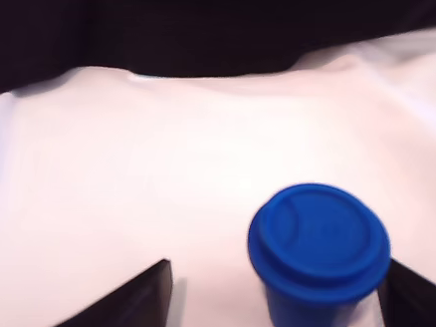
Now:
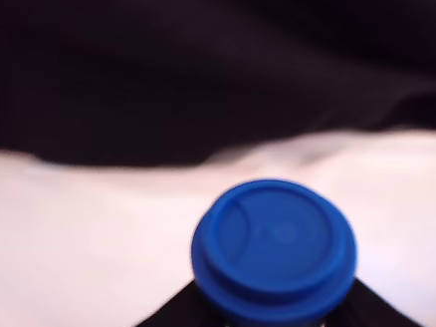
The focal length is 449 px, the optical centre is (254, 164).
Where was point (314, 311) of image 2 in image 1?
on the gripper
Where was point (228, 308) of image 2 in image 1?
on the gripper
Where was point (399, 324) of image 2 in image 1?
on the gripper
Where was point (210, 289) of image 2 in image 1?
on the gripper
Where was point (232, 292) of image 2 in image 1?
on the gripper
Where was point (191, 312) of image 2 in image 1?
on the gripper
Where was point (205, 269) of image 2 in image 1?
on the gripper
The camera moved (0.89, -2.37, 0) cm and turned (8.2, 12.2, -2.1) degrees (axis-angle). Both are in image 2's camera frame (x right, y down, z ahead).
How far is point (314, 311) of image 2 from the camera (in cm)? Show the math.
Match in image 1: it moves with the camera, so can't triangulate
Estimated depth ≈ 7.5 cm
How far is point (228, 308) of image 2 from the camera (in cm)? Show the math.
Match in image 1: it moves with the camera, so can't triangulate
Estimated depth ≈ 7.6 cm
